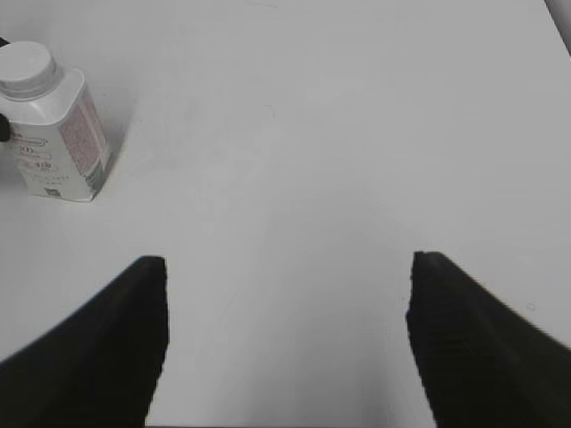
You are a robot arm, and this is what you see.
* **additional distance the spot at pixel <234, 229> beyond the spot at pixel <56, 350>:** 32.7 centimetres.
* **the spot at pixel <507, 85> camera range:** 50.6 centimetres.
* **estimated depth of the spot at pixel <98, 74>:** 49.6 centimetres.
